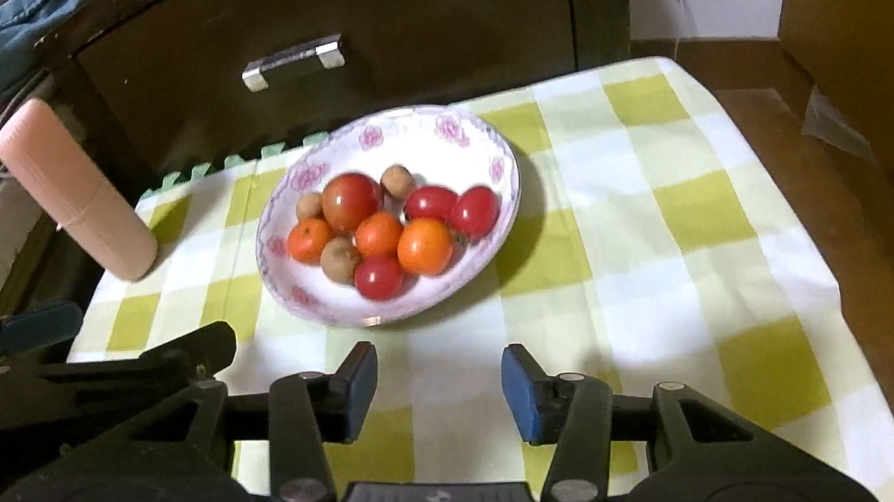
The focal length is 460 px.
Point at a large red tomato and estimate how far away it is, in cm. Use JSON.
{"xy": [351, 201], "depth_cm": 29.2}
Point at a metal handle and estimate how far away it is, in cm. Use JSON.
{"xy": [292, 62], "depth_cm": 33.5}
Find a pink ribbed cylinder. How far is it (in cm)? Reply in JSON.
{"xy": [77, 188], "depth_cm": 27.8}
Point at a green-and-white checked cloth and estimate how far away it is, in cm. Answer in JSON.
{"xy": [650, 220], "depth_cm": 26.7}
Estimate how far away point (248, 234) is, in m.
0.358
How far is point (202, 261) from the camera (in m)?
0.353
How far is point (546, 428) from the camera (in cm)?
9.8
